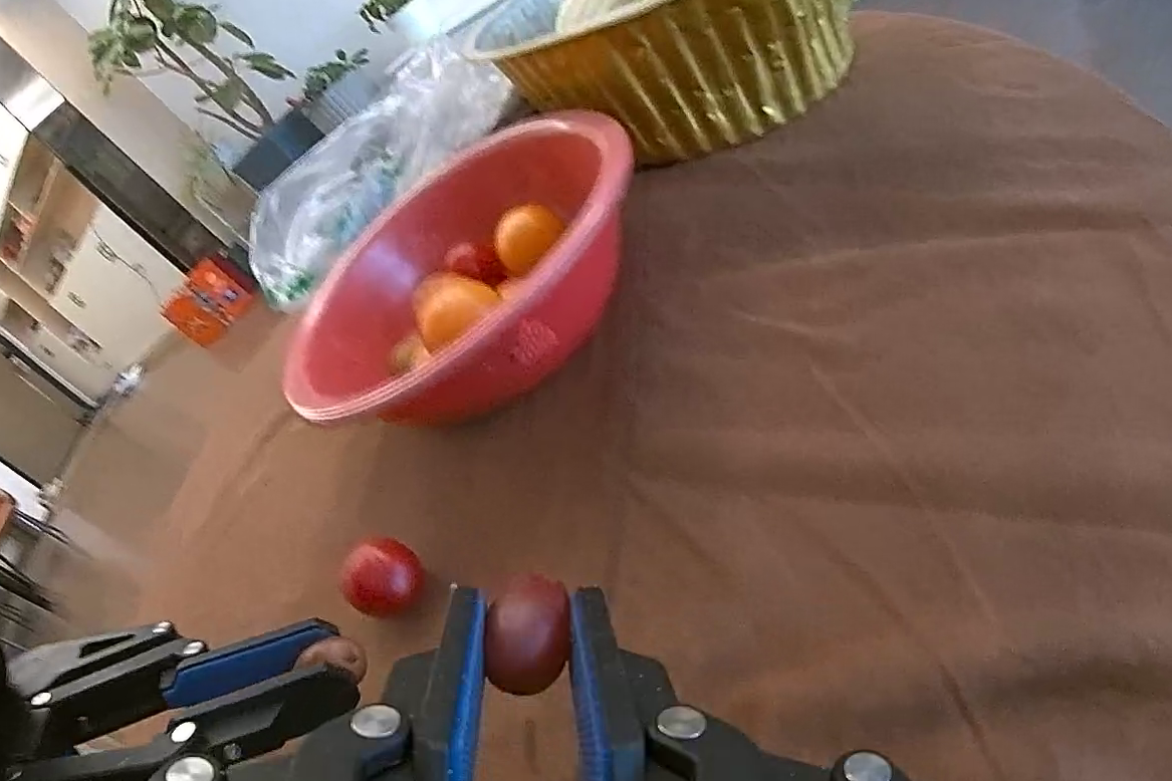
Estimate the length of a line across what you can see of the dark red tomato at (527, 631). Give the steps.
Actual span ≈ 2.4 cm
Endpoints: (527, 575), (527, 696)
Apparent span = 696 − 575 = 121 px
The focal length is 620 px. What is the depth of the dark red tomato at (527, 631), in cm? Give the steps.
Depth = focal length × actual span ÷ apparent span = 620 × 2.4 ÷ 121 = 12.3 cm
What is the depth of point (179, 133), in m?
2.41
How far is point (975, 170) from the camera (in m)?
0.18
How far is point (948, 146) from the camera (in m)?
0.19
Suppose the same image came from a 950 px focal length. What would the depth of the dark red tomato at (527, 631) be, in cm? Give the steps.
Depth = focal length × actual span ÷ apparent span = 950 × 2.4 ÷ 121 = 18.8 cm
